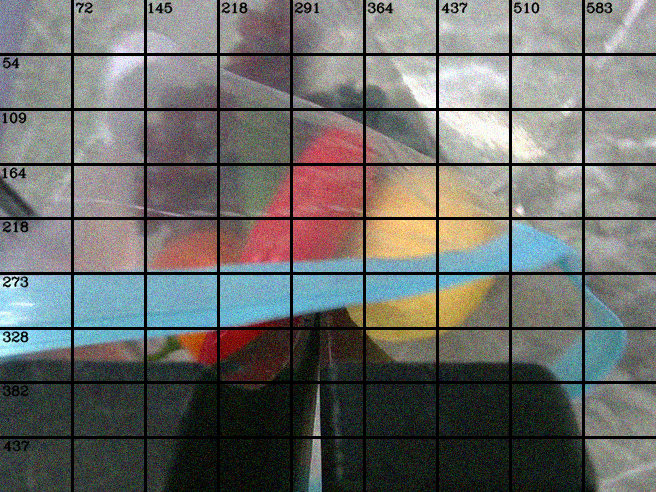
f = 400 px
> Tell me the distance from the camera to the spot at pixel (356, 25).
25.1 centimetres
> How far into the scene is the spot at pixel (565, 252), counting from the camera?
20.4 centimetres
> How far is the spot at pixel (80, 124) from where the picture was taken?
39.2 centimetres
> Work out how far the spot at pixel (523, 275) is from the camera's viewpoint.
21.8 centimetres
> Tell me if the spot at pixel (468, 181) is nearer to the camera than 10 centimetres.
no
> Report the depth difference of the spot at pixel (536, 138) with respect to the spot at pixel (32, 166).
-22.9 centimetres
